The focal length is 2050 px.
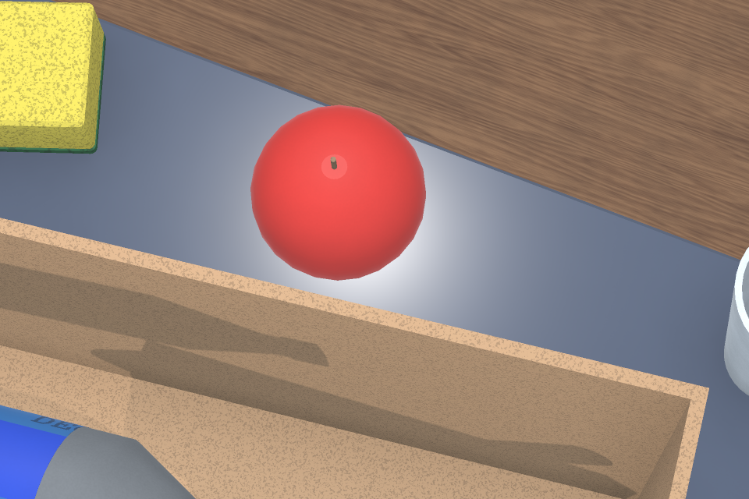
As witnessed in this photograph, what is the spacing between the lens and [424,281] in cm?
97.6

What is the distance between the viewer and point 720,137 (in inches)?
77.61

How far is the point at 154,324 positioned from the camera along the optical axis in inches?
33.10

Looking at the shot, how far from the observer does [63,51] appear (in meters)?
0.972

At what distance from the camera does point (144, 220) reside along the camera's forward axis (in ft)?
3.246

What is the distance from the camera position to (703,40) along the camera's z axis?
6.563 feet

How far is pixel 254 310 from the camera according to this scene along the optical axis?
773mm

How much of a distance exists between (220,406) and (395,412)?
0.110 meters

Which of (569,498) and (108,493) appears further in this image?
(569,498)

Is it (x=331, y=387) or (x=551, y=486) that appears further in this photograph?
(x=551, y=486)

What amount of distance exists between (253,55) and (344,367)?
3.977 feet

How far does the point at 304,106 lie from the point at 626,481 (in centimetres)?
24.7

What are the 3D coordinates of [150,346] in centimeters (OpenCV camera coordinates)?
(-9.6, 4.2, 88.4)

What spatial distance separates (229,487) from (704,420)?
222mm

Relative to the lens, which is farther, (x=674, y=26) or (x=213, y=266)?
(x=674, y=26)

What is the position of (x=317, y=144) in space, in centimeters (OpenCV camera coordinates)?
(-2.5, -4.7, 92.0)

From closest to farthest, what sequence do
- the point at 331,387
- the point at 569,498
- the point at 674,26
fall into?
1. the point at 331,387
2. the point at 569,498
3. the point at 674,26

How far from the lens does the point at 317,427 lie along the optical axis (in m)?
0.954

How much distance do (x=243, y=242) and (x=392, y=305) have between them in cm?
7.8

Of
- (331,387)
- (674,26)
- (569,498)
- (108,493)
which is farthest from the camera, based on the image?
(674,26)

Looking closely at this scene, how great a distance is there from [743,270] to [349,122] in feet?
0.627

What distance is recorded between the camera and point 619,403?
30.15 inches

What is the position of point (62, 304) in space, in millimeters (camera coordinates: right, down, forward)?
(-129, 23, 849)
